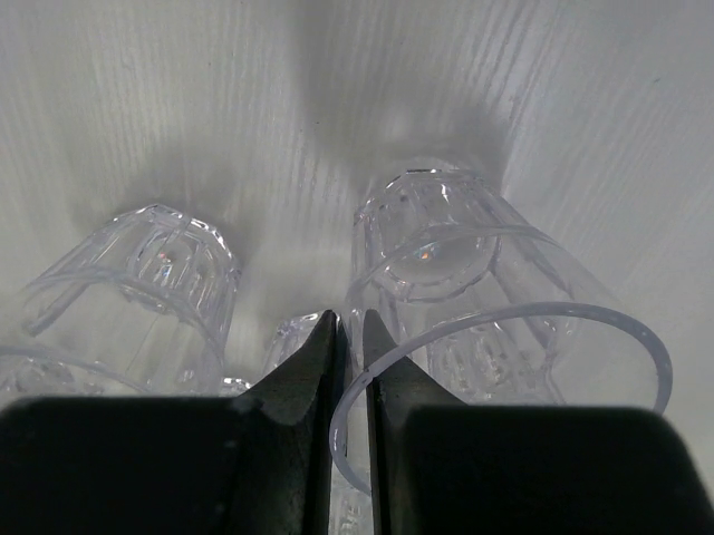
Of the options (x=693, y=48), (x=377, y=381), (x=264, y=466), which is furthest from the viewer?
(x=693, y=48)

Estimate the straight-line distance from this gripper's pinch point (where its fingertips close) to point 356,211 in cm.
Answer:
5.5

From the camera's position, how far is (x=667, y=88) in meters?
0.152

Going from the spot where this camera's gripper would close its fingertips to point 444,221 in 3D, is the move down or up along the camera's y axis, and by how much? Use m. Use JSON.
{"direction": "up", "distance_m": 0.037}

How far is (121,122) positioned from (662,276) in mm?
243

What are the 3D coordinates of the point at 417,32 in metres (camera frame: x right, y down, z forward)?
(0.019, -0.077, 0.143)

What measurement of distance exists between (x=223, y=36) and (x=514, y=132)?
108 mm

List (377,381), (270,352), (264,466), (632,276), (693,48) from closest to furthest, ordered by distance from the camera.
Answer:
1. (264,466)
2. (377,381)
3. (693,48)
4. (632,276)
5. (270,352)

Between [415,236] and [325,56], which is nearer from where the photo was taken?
[325,56]

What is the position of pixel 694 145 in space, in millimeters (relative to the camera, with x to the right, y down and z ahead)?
(127, -46, 164)

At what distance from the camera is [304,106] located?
159 mm

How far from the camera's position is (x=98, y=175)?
178 millimetres

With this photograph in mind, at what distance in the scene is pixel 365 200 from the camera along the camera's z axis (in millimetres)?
182

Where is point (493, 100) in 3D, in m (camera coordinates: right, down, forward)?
(0.048, -0.060, 0.156)

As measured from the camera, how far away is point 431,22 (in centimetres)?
14.1

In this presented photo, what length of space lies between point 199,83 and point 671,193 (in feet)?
0.620

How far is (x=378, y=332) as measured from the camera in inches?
4.70

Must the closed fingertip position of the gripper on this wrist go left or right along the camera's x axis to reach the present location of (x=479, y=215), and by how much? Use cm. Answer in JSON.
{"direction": "right", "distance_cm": 5.3}

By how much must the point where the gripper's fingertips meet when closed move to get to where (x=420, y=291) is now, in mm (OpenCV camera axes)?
(32, -7, 56)

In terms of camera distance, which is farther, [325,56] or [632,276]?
[632,276]

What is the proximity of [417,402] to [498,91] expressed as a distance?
12.3cm

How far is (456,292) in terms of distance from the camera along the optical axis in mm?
207

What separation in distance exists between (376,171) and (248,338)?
118 mm

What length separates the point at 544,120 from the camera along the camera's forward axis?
0.524 ft

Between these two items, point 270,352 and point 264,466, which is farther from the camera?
point 270,352

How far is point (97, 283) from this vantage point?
219 mm

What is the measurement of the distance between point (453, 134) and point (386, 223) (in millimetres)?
45
